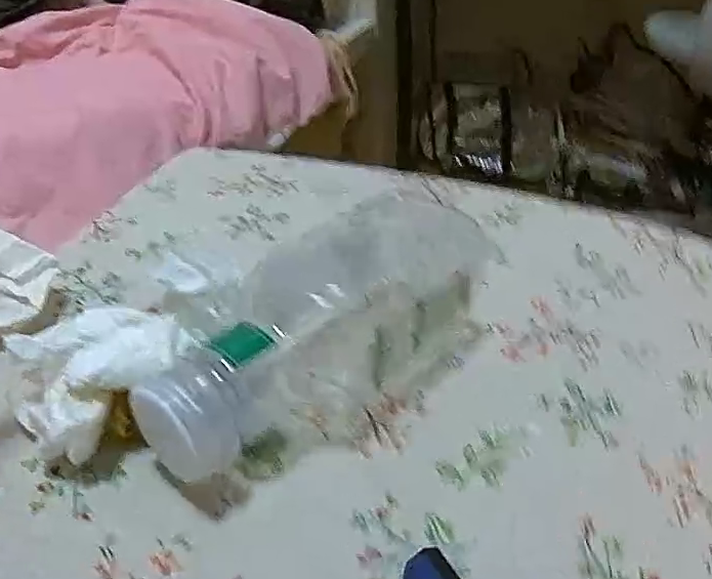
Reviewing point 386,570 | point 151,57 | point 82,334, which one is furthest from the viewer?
point 151,57

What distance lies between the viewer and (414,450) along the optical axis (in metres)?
0.239

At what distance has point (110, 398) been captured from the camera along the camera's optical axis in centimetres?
21.6

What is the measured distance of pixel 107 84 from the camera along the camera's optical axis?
502 millimetres

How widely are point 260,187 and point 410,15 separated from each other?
3.770ft

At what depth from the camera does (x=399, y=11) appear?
1.187 metres

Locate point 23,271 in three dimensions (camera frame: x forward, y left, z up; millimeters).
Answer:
(286, 165, 13)

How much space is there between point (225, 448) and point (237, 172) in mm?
266

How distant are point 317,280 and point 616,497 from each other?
144mm

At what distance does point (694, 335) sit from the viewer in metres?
0.310

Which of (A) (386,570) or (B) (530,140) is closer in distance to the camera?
(A) (386,570)

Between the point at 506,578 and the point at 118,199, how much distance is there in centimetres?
34.4

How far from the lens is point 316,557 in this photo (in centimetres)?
19.6

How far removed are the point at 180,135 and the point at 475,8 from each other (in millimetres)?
1314

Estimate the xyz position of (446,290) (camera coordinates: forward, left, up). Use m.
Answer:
(0.259, -0.037, 0.000)

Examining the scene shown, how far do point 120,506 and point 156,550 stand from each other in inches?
0.96

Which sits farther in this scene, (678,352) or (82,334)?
(678,352)

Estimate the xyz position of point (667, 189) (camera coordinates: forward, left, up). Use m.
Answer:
(1.366, -0.754, 0.260)

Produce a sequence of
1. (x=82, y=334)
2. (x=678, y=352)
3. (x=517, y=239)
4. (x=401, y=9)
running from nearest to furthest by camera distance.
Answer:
(x=82, y=334) < (x=678, y=352) < (x=517, y=239) < (x=401, y=9)

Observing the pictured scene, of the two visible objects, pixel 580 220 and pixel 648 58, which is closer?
pixel 580 220

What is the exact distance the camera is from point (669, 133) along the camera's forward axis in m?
1.365

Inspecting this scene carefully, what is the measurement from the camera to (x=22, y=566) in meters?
0.177

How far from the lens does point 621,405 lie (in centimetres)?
26.5
